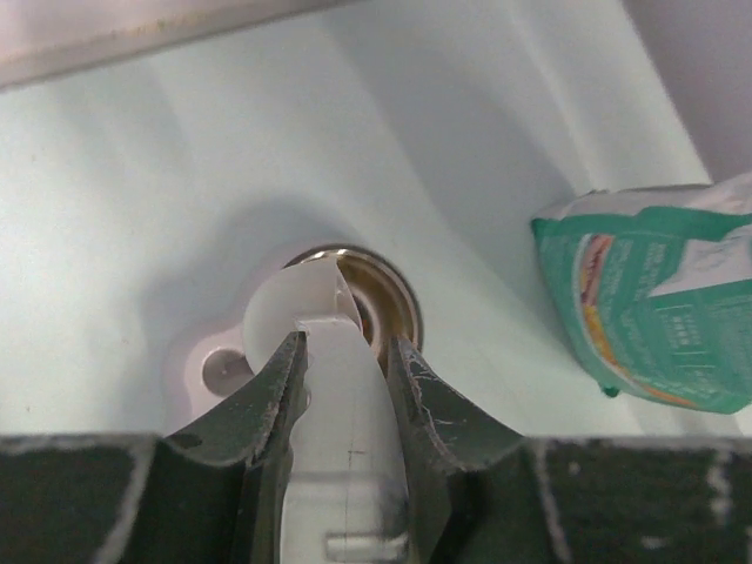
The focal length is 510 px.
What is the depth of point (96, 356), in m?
0.371
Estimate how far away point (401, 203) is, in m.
0.488
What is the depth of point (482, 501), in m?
0.047
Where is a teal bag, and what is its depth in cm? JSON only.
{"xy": [700, 273], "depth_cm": 31.1}
